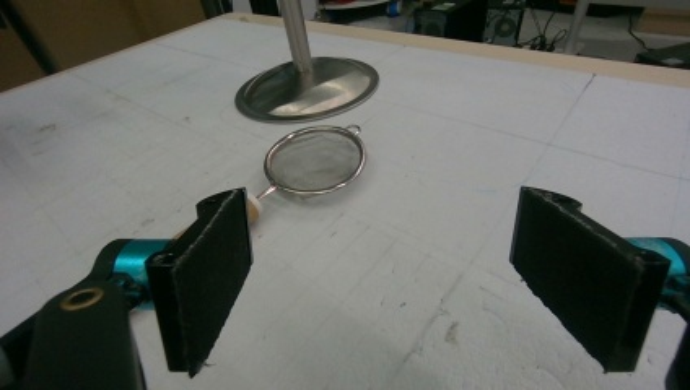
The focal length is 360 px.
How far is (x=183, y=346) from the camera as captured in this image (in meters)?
0.066

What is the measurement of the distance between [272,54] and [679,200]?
0.424m

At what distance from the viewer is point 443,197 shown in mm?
217

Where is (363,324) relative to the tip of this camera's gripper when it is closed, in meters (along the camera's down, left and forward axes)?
(0.052, 0.000, 0.048)

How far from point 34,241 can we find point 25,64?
1844mm

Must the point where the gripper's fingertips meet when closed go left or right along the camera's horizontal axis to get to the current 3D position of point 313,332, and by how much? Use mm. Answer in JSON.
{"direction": "left", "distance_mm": 23}

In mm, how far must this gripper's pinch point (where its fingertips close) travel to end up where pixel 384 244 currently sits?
86

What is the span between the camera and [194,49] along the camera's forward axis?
1.687ft

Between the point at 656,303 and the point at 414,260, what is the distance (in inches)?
4.91

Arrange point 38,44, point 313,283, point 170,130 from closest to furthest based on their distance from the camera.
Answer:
point 313,283
point 170,130
point 38,44

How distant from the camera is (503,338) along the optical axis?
14.7 cm

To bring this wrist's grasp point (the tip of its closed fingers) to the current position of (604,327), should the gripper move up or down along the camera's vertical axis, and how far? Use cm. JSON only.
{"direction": "down", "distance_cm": 1.9}

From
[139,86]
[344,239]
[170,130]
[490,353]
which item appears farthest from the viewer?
[139,86]

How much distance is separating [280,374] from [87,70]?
559 mm

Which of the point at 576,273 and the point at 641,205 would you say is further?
the point at 641,205

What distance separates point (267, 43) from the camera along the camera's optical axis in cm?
49.3

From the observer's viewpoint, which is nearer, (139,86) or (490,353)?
(490,353)

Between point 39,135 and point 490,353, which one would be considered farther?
point 39,135

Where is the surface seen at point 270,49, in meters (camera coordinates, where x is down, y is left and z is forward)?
(-0.194, 0.098, 0.471)

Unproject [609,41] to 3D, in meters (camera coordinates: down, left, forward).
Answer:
(-0.814, -1.407, 1.863)

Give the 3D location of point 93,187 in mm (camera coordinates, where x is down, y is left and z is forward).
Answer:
(-5, 195, 273)

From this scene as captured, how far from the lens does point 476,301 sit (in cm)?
16.2

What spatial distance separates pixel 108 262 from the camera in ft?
0.239

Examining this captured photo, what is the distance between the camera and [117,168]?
290 mm

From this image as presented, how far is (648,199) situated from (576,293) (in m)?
0.170

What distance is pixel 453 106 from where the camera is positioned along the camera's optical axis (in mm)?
300

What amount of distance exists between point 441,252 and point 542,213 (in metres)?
0.102
